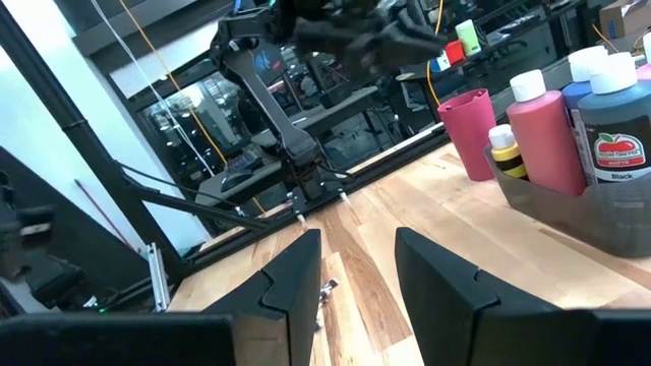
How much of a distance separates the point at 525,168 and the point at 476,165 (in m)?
0.15

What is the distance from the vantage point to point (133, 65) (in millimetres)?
3539

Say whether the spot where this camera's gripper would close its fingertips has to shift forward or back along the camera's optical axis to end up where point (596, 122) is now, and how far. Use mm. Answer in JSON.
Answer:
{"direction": "forward", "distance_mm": 156}

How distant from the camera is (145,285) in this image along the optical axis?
0.78 metres

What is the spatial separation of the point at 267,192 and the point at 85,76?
134.27 inches

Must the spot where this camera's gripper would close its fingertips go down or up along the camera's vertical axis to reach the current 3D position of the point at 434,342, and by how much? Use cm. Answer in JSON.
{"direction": "down", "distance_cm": 1.8}

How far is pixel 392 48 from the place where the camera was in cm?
41.7

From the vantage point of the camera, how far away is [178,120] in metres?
3.73

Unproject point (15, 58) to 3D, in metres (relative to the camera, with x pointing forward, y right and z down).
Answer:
(0.599, -0.583, -0.232)

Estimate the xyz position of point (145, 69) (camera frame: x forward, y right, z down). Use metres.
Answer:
(3.565, -2.048, -1.259)

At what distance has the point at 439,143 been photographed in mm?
776

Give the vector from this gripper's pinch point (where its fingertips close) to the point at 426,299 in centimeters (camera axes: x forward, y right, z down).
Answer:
(-3.0, 1.2, 0.9)

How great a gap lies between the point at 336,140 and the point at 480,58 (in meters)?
2.15

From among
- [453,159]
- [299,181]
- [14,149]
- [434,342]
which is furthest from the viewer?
[14,149]

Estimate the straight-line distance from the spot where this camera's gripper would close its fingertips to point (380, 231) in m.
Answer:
0.44

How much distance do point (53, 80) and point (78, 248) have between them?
2750 mm

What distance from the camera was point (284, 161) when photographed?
73.6 cm

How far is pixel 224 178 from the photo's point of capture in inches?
51.26

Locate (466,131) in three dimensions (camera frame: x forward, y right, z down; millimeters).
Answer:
(501, 202, -81)

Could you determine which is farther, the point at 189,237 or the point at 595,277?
the point at 189,237

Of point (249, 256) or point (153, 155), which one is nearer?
point (249, 256)

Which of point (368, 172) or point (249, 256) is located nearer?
point (249, 256)

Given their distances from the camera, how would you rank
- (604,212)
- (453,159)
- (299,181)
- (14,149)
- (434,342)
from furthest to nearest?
(14,149), (299,181), (453,159), (604,212), (434,342)

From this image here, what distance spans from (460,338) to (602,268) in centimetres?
31.6

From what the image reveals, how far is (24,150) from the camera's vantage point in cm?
317.4

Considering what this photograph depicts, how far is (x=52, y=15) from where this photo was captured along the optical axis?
323.2cm

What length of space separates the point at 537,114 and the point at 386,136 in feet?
11.07
